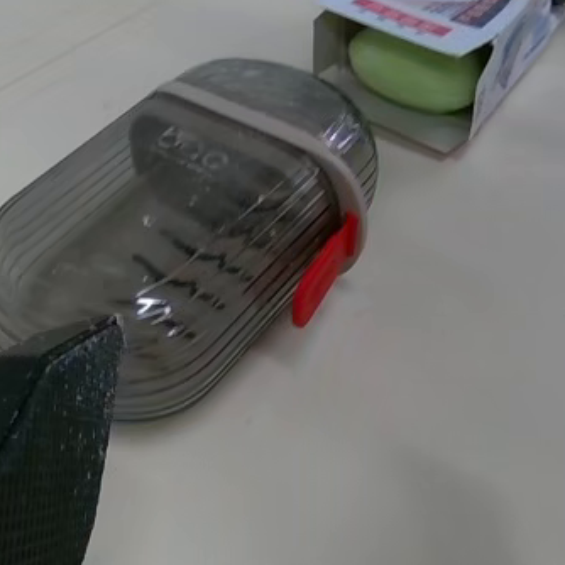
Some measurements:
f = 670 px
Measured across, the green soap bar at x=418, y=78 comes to 0.8 inches.
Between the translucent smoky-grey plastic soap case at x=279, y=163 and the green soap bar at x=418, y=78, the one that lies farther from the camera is the green soap bar.
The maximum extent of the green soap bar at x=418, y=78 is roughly 1.8 inches.
